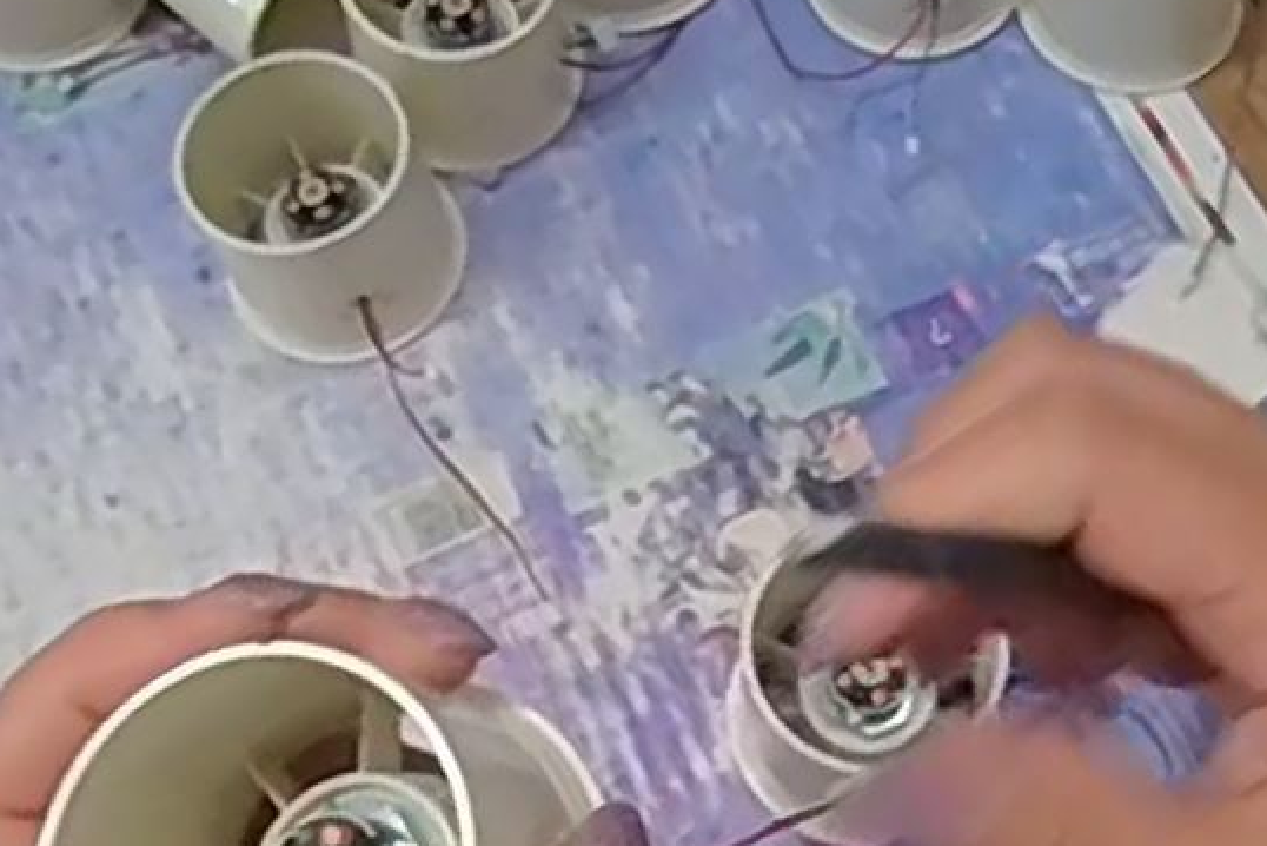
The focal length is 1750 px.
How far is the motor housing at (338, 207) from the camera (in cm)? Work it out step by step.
Endpoints: (244, 63), (396, 349)
Physical span ≈ 7.5 cm
Span in pixels = √((396 − 244)² + (349 − 63)²) = 324 px
Distance from the camera = focal length × physical span ÷ span in pixels = 1750 × 7.5 ÷ 324 = 40.5 cm
